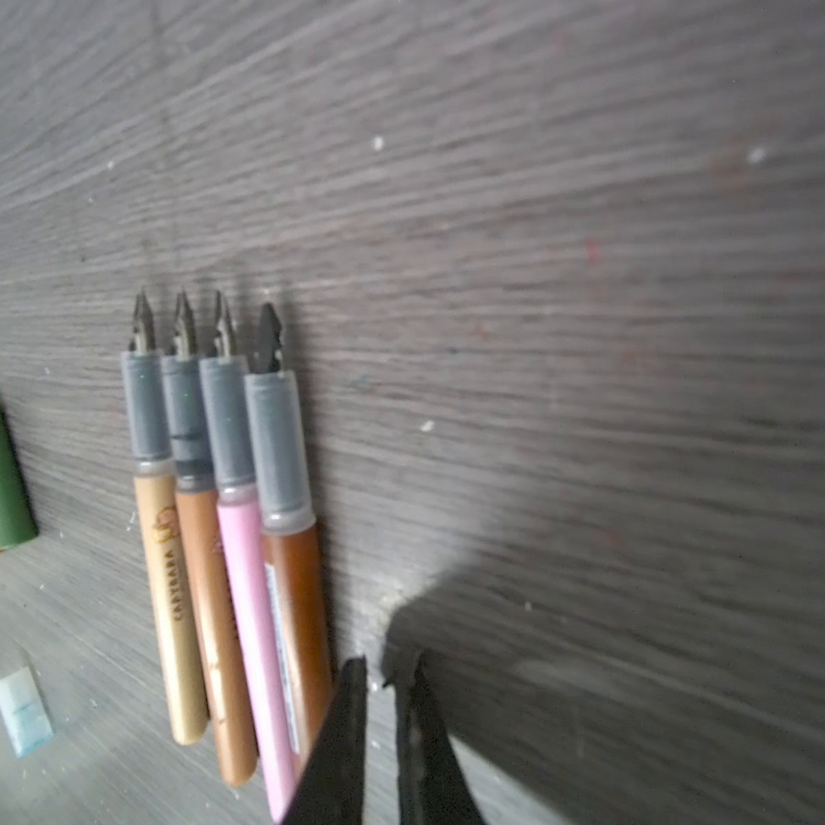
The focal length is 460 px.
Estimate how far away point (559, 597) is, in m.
0.076
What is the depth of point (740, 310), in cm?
5.7
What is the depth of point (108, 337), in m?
0.139
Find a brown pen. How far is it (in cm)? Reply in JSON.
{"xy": [183, 397], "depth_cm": 11.0}
